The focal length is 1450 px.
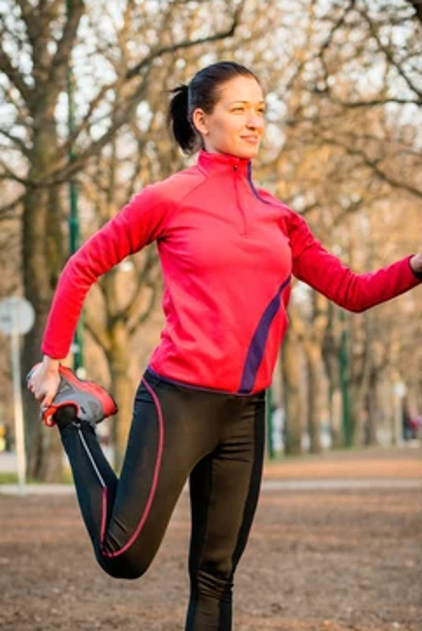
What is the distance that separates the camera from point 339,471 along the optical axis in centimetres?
3018

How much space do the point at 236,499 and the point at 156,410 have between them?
1.26ft

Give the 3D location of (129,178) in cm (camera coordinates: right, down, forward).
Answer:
(-160, -270, 2867)

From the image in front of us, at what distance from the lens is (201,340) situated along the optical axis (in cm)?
413

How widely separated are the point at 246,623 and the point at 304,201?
1011 inches

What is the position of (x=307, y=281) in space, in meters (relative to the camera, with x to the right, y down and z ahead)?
(0.31, -0.11, 4.57)

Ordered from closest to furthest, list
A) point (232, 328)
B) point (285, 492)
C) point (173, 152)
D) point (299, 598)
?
point (232, 328), point (299, 598), point (285, 492), point (173, 152)

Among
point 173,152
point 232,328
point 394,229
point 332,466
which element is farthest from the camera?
point 394,229

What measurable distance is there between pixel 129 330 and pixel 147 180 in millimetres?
3085

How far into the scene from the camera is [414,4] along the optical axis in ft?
40.6

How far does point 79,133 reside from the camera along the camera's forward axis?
1920 centimetres

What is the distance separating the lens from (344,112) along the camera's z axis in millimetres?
19813

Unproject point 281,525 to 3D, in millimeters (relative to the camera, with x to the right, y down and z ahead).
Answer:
(771, 2296, 15742)

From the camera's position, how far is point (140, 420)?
4186mm

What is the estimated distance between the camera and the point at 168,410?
4151mm

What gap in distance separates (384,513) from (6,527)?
4.64 meters

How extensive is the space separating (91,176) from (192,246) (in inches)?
854

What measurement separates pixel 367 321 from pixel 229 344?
149 ft

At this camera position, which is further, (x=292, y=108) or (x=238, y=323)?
(x=292, y=108)

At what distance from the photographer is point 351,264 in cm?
4116

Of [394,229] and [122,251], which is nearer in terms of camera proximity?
[122,251]

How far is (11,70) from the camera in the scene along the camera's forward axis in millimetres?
16731

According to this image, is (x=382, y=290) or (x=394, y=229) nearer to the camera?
(x=382, y=290)
